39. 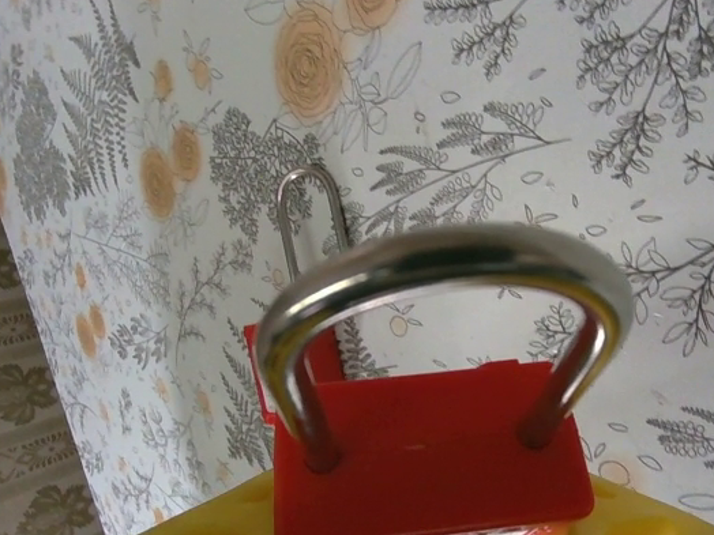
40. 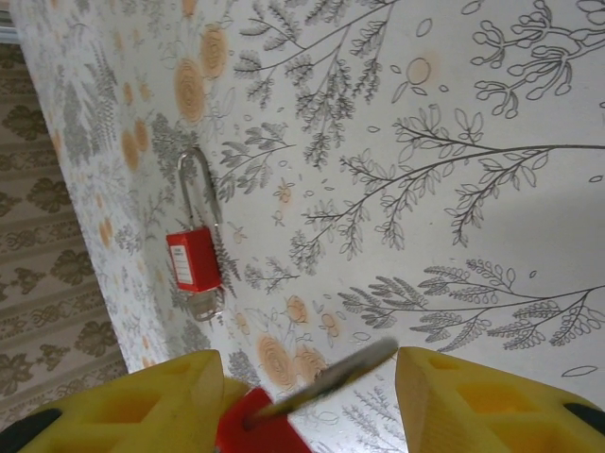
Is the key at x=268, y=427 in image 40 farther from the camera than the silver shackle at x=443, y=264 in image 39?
Yes

